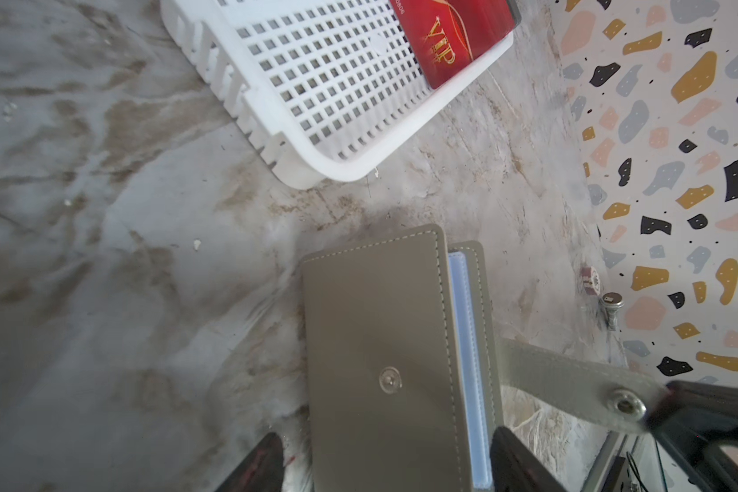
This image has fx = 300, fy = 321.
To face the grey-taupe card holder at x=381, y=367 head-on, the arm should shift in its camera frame up.
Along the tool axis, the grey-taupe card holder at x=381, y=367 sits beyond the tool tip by 0.02 meters.
